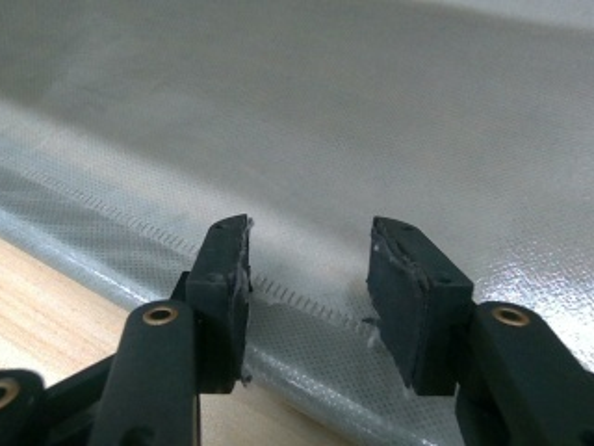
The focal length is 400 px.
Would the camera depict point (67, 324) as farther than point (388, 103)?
No

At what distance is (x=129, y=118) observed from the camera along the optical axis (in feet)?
0.51

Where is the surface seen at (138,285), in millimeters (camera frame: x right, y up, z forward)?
(-39, -15, 98)

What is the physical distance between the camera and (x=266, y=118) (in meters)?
0.15

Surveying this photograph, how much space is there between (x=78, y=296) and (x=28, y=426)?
6.1 centimetres

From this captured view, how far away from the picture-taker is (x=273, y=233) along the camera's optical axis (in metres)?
0.11

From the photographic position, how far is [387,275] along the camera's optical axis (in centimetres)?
8.5

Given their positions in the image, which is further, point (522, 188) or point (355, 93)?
point (355, 93)

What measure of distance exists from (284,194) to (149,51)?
0.352 ft

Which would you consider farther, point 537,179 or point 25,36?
point 25,36

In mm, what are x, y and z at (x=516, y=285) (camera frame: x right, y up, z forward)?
(53, -15, 100)

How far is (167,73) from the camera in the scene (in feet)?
0.55

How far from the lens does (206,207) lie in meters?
0.12

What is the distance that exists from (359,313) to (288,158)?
58mm

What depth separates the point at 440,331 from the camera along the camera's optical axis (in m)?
0.07

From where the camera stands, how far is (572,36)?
0.17 metres

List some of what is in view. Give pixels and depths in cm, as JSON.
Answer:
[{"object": "foil sheet", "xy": [346, 121], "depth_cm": 14.4}]

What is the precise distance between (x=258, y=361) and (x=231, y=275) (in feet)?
0.10
